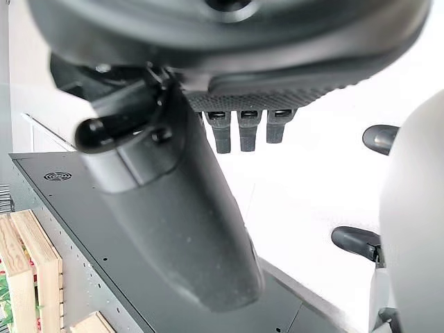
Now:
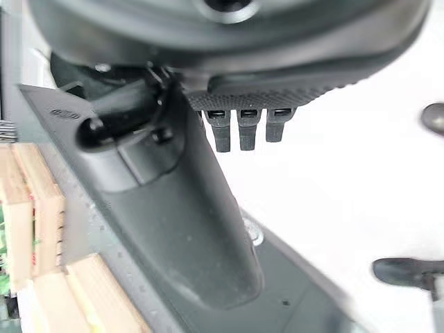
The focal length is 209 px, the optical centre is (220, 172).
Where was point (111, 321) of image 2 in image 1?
out of view
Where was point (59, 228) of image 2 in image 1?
[60, 290]
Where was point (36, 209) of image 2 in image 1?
[37, 274]
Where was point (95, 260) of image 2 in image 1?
[96, 318]
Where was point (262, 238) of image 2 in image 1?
hidden
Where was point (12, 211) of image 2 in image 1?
[14, 282]
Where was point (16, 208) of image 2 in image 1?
[18, 278]
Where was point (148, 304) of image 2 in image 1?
out of view
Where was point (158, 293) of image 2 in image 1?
out of view
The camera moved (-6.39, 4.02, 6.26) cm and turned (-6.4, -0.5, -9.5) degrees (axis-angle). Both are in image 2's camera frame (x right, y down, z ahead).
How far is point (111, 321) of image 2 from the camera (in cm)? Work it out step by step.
Same point in image 1: out of view, so can't triangulate
Depth by eye: about 42.4 cm
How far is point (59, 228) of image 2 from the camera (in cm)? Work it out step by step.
Same point in image 1: (60, 290)
Lens distortion: small
Without the rotation = (60, 290) rotated by (6.4, 0.5, 9.5) degrees = (56, 235)
Shift in y = 235 - 228 = 7 px, too small to triangulate
Depth by eye: about 67.7 cm
